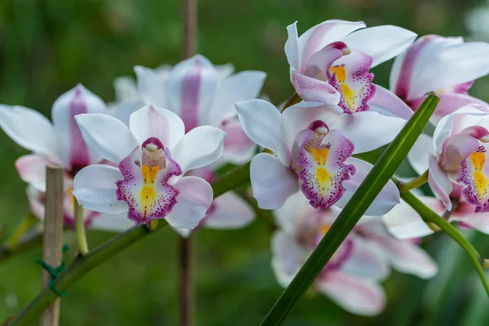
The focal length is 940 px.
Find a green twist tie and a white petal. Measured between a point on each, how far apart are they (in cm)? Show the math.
Green twist tie: pixel (54, 272), depth ≈ 48.2 cm
White petal: pixel (70, 126), depth ≈ 49.7 cm
Difference in the image plane ≈ 7.5 cm
Depth difference = 49.7 - 48.2 = 1.5 cm
Distance = sqrt(difference in the image plane^2 + depth difference^2) = sqrt(7.5^2 + 1.5^2) = 7.6 cm
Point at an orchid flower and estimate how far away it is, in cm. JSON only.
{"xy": [211, 109], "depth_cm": 51.4}
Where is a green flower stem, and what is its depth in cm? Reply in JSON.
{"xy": [80, 227], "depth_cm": 48.8}
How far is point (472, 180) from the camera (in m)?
0.460
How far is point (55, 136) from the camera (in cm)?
50.6
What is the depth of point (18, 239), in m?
0.569
